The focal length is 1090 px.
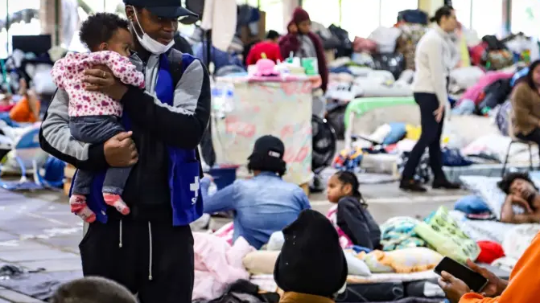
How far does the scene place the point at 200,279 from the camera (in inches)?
244

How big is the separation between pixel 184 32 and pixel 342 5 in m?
9.18

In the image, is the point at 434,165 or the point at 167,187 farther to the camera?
the point at 434,165

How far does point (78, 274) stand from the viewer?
23.2 ft

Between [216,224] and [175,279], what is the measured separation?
5.47 m

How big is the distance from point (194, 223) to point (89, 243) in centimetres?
516

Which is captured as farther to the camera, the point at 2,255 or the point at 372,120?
the point at 372,120

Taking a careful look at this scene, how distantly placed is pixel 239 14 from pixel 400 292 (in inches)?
616

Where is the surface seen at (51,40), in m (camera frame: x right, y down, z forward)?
(-4.85, -2.47, 24.46)

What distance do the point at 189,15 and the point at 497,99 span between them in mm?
14047

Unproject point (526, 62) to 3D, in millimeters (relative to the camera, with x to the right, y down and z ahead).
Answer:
(5441, -1893, 23155)

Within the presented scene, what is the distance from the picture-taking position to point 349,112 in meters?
15.1

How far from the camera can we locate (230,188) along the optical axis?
267 inches

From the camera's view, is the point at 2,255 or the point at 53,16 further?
the point at 53,16

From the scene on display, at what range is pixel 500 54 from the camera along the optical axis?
23.0 meters

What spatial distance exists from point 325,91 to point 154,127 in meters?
8.32

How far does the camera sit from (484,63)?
22934 mm

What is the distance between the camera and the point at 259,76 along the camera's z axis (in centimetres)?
970

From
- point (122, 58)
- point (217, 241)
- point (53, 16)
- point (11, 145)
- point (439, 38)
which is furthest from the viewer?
point (53, 16)

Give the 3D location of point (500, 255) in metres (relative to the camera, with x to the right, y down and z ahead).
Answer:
(1.60, 0.72, 7.56)

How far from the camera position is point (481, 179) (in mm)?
9494

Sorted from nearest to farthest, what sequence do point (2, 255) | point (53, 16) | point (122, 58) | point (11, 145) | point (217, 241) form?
point (122, 58) → point (217, 241) → point (2, 255) → point (11, 145) → point (53, 16)

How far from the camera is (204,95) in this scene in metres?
3.51
